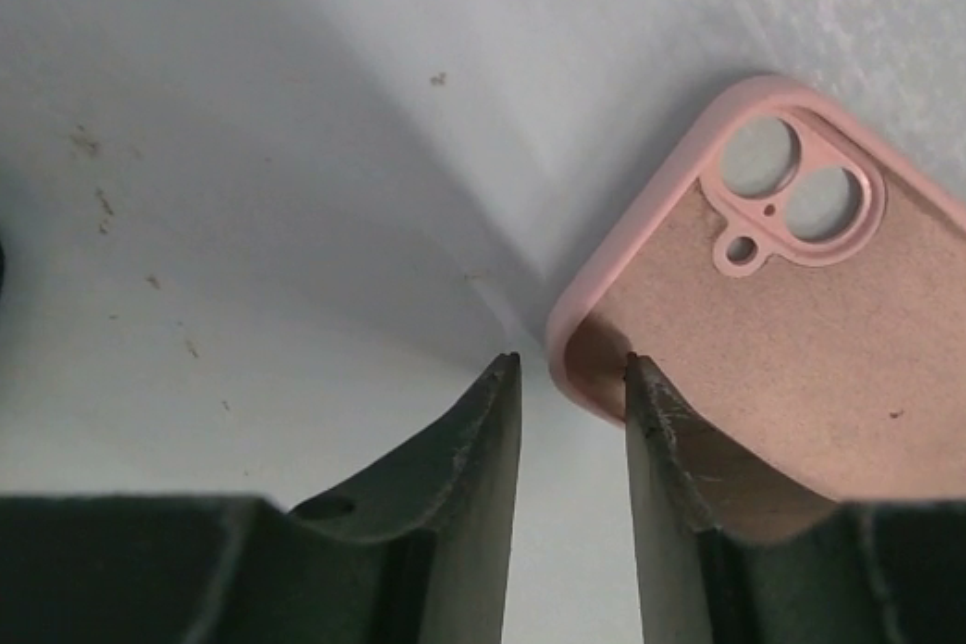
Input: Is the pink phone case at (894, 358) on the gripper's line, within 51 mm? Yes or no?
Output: No
